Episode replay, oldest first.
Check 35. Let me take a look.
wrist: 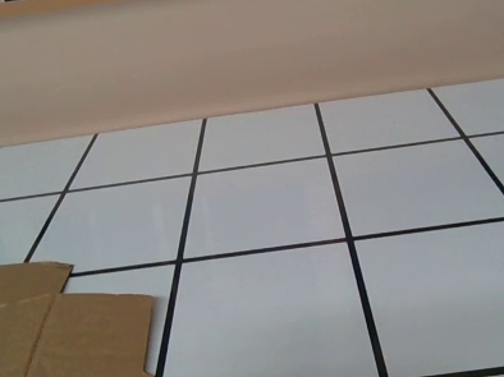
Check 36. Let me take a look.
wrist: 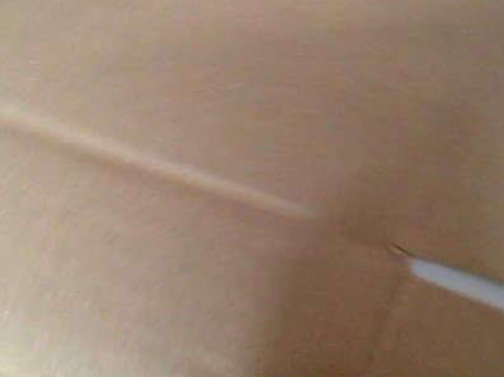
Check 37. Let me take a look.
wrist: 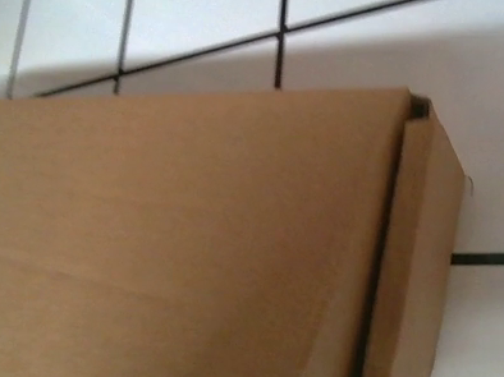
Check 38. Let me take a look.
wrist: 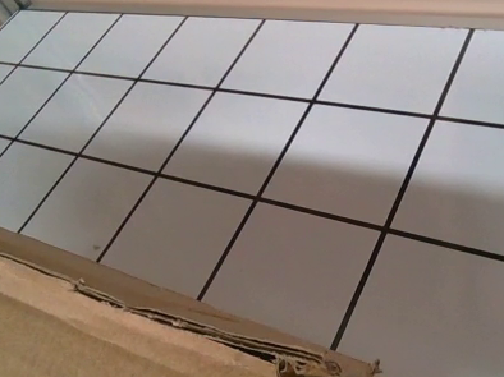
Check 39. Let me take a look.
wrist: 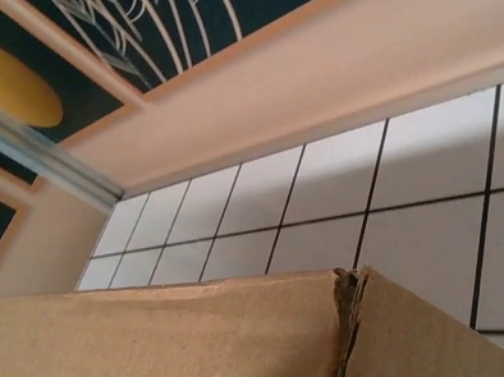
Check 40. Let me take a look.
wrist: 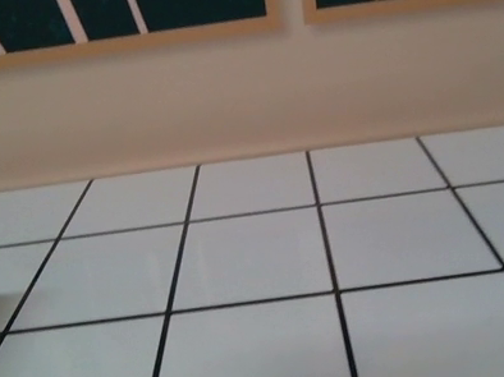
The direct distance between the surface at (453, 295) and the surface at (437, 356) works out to 1.9 inches.
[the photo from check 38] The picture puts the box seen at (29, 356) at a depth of 5.6 inches.
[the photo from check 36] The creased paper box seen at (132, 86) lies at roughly 4.2 inches from the camera.
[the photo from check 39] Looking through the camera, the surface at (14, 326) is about 8.7 inches away.
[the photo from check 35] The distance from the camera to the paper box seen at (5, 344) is 10.2 inches.
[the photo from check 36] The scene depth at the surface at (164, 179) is 4.0 inches.
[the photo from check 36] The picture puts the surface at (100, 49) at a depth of 4.2 inches.
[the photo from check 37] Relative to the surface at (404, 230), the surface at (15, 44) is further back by 9.0 inches.
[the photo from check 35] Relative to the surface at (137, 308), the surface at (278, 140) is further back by 5.5 inches.
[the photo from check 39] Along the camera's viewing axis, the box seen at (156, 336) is 5.0 inches out.
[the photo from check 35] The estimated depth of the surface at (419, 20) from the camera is 17.9 inches.
